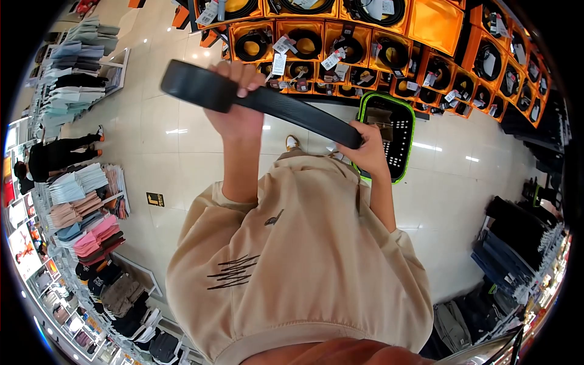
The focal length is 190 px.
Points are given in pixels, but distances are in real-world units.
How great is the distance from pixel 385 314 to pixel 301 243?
0.160m

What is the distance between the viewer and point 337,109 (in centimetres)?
131.2

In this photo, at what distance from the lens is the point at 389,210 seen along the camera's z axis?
14.55 inches

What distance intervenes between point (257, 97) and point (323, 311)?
0.916 feet

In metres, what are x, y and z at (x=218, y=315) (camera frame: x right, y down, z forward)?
(-0.080, 0.144, 0.163)

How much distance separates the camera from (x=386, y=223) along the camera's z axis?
37.5 cm

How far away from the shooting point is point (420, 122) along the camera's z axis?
50.79 inches

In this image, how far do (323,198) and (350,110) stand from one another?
1141 mm

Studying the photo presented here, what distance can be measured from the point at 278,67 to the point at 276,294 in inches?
24.16

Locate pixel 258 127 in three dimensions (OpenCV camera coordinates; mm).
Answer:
(-46, -87, 263)

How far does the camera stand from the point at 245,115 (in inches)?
9.43

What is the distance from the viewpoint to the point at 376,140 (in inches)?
11.93

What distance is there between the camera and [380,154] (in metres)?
0.316

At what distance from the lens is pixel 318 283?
0.206 meters

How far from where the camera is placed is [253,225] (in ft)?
0.948

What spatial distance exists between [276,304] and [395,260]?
25.4 cm

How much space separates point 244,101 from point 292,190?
190mm

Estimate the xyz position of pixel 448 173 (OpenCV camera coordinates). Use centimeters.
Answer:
(151.3, -12.7, 130.5)
